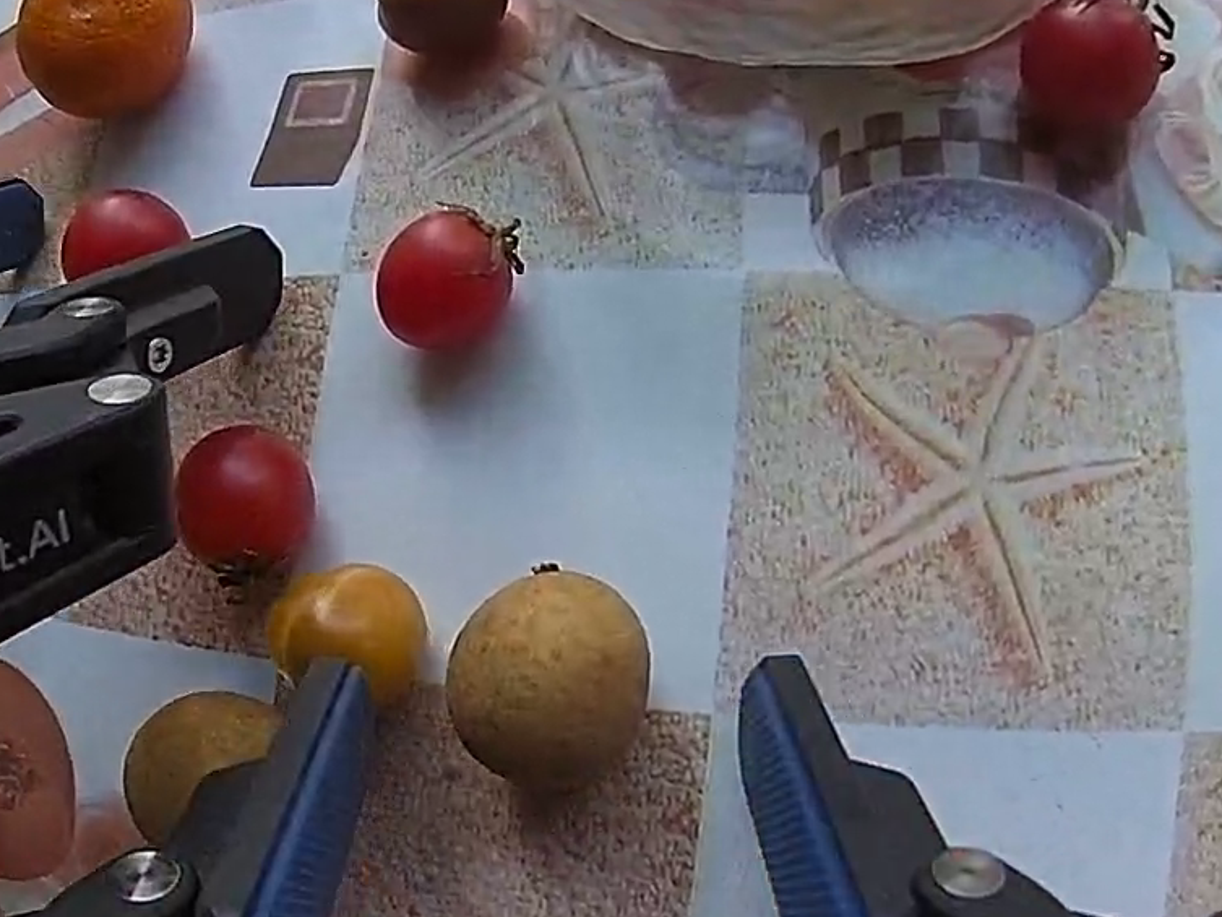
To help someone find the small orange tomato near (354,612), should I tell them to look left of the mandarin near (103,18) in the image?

No

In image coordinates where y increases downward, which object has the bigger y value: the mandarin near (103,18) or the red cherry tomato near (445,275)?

The red cherry tomato

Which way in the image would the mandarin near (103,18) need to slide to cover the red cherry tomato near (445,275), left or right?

Right

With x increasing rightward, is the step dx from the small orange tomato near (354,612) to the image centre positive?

Yes

